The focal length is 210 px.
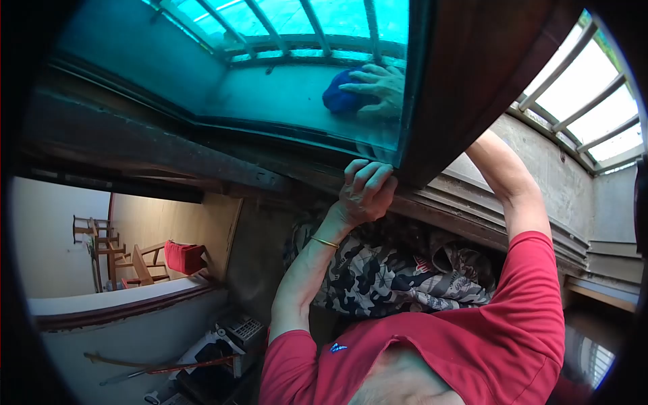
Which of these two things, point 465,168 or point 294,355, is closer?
point 294,355

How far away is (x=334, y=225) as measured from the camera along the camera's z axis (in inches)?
14.88

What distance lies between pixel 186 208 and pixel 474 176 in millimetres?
2116

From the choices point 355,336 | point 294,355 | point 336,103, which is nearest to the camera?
point 294,355

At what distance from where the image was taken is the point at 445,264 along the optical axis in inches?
14.81

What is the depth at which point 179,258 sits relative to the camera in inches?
50.57

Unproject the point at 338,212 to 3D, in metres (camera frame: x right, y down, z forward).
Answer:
(0.011, 0.011, 0.381)

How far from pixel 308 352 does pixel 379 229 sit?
338mm

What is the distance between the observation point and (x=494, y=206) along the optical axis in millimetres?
297

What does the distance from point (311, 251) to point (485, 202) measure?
332 millimetres

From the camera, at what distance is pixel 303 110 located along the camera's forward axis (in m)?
0.406

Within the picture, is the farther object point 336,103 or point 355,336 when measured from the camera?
point 336,103

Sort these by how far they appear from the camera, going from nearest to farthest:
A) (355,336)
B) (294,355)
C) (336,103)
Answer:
(294,355)
(355,336)
(336,103)

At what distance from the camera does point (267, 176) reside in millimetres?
343

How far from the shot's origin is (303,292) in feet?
1.146

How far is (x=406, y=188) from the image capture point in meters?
0.339

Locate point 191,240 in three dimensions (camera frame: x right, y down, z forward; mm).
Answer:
(-1344, 320, 1637)

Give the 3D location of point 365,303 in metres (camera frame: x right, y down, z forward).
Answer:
(0.078, 0.229, 0.453)

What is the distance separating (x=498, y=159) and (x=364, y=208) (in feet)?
0.705

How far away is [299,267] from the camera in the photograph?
1.166 feet

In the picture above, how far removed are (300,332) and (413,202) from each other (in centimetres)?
28.8

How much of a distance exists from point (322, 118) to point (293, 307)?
0.353 metres
